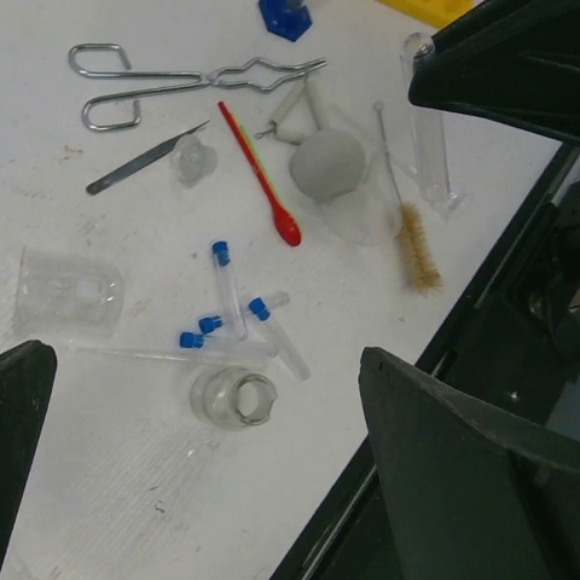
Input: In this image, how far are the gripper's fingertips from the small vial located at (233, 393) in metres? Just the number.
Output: 0.206
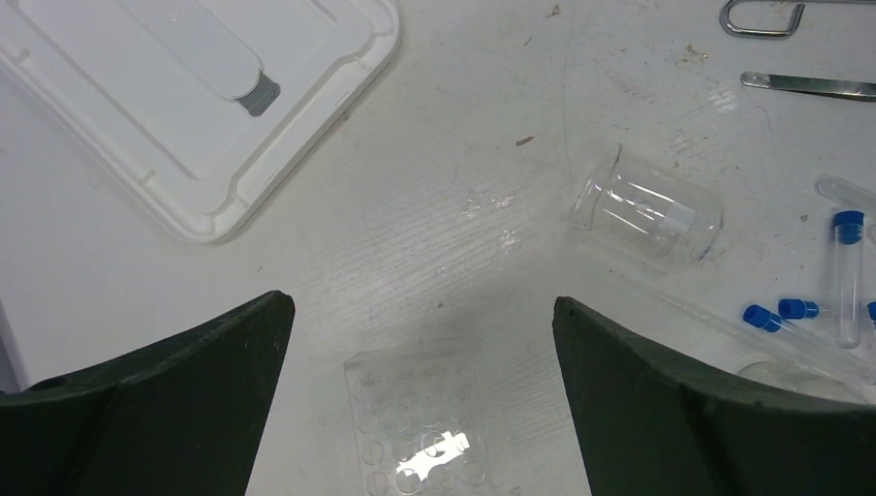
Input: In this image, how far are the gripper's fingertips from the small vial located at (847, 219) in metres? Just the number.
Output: 0.292
